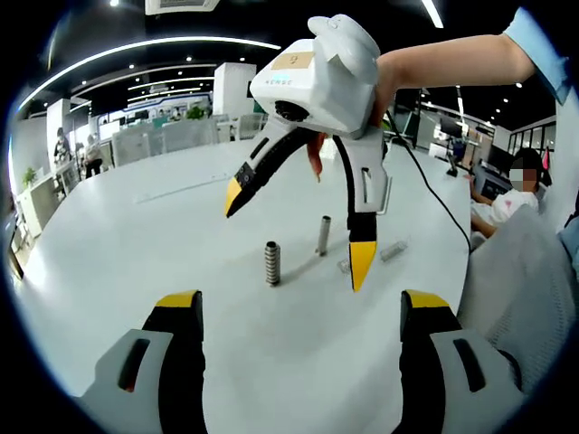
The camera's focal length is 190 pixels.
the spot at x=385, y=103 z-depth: 13.2 cm
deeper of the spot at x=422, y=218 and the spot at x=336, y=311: the spot at x=422, y=218
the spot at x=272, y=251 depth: 18.1 cm
